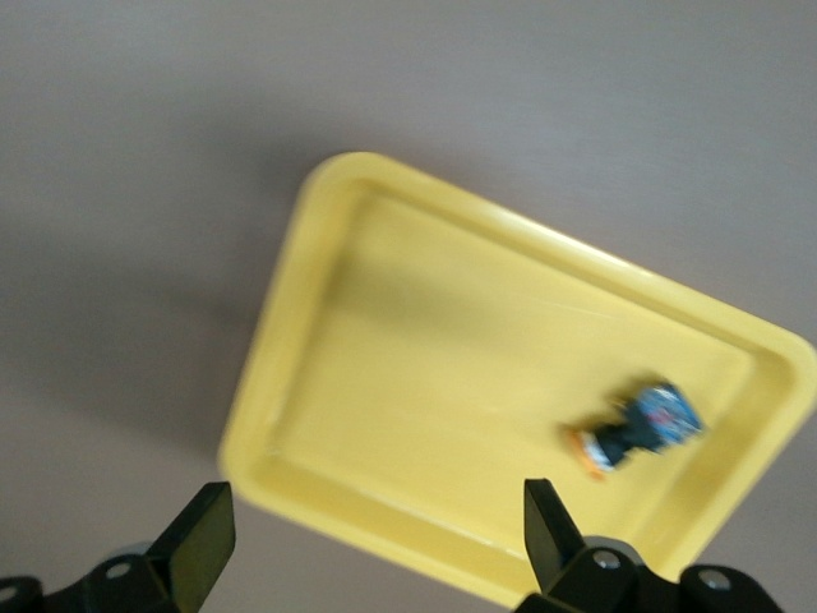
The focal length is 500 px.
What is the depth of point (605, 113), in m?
0.285
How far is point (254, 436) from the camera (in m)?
0.354
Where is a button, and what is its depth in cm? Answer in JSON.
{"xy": [633, 432], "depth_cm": 32.5}
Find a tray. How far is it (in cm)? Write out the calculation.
Location: (383, 321)
Opposite edges: (264, 307), (733, 508)
Size in the image = sqrt((733 - 264)^2 + (508 - 307)^2) = 510 px
Real size ≈ 33.4 cm
Depth = focal length * real size / size in the image = 500 * 33.4 / 510 = 32.7 cm
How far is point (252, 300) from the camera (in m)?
0.341
